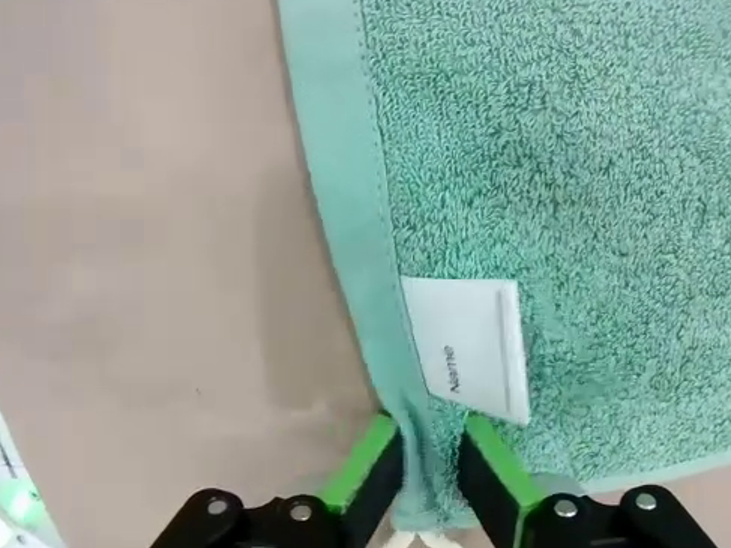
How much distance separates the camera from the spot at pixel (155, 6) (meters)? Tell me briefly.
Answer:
The depth of the spot at pixel (155, 6) is 0.117m.
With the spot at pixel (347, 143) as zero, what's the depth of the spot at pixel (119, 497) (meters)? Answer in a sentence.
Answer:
With the spot at pixel (347, 143) set to zero depth, the spot at pixel (119, 497) sits at 0.040m.
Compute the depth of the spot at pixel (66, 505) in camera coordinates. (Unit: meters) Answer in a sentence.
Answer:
The distance from the camera to the spot at pixel (66, 505) is 0.170m.
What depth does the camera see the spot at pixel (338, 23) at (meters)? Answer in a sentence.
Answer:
The image puts the spot at pixel (338, 23) at a depth of 0.117m.
